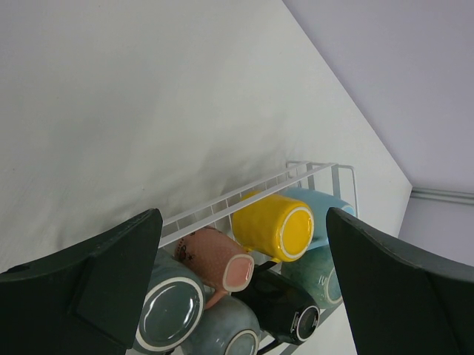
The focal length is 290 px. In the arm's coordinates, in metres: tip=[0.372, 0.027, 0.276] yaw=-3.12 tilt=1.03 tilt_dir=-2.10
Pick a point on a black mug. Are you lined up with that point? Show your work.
Black mug: pixel (285, 310)
Spot straight below the gripper: (103, 186)
Error right in the image ≈ 0.178 m
Error up in the image ≈ -0.161 m
Image right, in the arm's axes = (cos(yaw), sin(yaw)) = (cos(-3.12), sin(-3.12)) = (-1.000, -0.022)
Image up, in the arm's axes = (-sin(yaw), cos(yaw)) = (0.022, -1.000)
Move = error right × image right + error up × image up = 0.178 × (-1.000, -0.022) + (-0.161) × (0.022, -1.000) = (-0.182, 0.157) m
Target = tip + move = (0.372, 0.027) + (-0.182, 0.157) = (0.190, 0.184) m
Distance to move = √((-0.182)² + 0.157²) = 0.240 m
Lined up (within 0.02 m)? 0.240 ≥ 0.02, so no
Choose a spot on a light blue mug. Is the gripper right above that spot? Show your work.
Light blue mug: pixel (320, 201)
Spot straight below the gripper: (103, 186)
Error right in the image ≈ 0.267 m
Error up in the image ≈ -0.031 m
Image right, in the arm's axes = (cos(yaw), sin(yaw)) = (cos(-3.12), sin(-3.12)) = (-1.000, -0.022)
Image up, in the arm's axes = (-sin(yaw), cos(yaw)) = (0.022, -1.000)
Move = error right × image right + error up × image up = 0.267 × (-1.000, -0.022) + (-0.031) × (0.022, -1.000) = (-0.268, 0.025) m
Target = tip + move = (0.372, 0.027) + (-0.268, 0.025) = (0.104, 0.052) m
Distance to move = √((-0.268)² + 0.025²) = 0.269 m
Lined up (within 0.02 m)? 0.269 ≥ 0.02, so no
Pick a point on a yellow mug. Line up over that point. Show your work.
Yellow mug: pixel (275, 227)
Spot straight below the gripper: (103, 186)
Error right in the image ≈ 0.165 m
Error up in the image ≈ -0.053 m
Image right, in the arm's axes = (cos(yaw), sin(yaw)) = (cos(-3.12), sin(-3.12)) = (-1.000, -0.022)
Image up, in the arm's axes = (-sin(yaw), cos(yaw)) = (0.022, -1.000)
Move = error right × image right + error up × image up = 0.165 × (-1.000, -0.022) + (-0.053) × (0.022, -1.000) = (-0.166, 0.049) m
Target = tip + move = (0.372, 0.027) + (-0.166, 0.049) = (0.206, 0.076) m
Distance to move = √((-0.166)² + 0.049²) = 0.173 m
Lined up before the move (within 0.02 m)? 0.173 ≥ 0.02, so no
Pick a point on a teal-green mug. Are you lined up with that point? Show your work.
Teal-green mug: pixel (313, 271)
Spot straight below the gripper: (103, 186)
Error right in the image ≈ 0.270 m
Error up in the image ≈ -0.141 m
Image right, in the arm's axes = (cos(yaw), sin(yaw)) = (cos(-3.12), sin(-3.12)) = (-1.000, -0.022)
Image up, in the arm's axes = (-sin(yaw), cos(yaw)) = (0.022, -1.000)
Move = error right × image right + error up × image up = 0.270 × (-1.000, -0.022) + (-0.141) × (0.022, -1.000) = (-0.273, 0.135) m
Target = tip + move = (0.372, 0.027) + (-0.273, 0.135) = (0.099, 0.162) m
Distance to move = √((-0.273)² + 0.135²) = 0.305 m
Lined up (within 0.02 m)? 0.305 ≥ 0.02, so no
